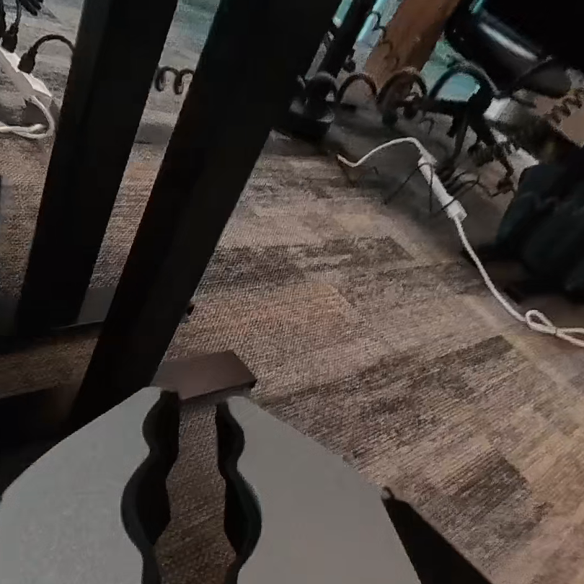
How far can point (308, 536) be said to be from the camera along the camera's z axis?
82 millimetres

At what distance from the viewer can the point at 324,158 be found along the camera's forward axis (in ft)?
7.31

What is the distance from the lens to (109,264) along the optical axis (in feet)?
3.60

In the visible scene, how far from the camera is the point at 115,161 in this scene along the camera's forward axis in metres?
0.76

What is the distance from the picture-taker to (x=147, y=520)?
88 millimetres

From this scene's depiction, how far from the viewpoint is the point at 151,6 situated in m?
0.68

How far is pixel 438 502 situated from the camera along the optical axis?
1.00 m

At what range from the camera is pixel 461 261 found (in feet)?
6.83

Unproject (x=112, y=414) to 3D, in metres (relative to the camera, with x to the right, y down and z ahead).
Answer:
(-0.036, 0.024, 0.109)

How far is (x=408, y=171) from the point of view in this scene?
2625mm
